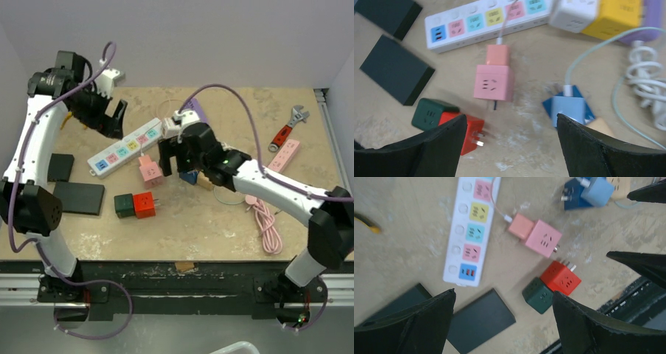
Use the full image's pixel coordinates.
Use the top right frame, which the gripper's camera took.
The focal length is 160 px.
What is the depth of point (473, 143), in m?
0.296
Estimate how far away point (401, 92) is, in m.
0.342
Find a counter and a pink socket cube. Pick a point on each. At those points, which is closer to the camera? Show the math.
Counter: at (530, 155), depth ≈ 29.7 cm
Pink socket cube: at (493, 83), depth ≈ 26.7 cm
Depths: 26.7 < 29.7
Answer: pink socket cube
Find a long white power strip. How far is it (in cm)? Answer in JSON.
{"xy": [486, 18], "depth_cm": 32.1}
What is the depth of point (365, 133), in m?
0.374
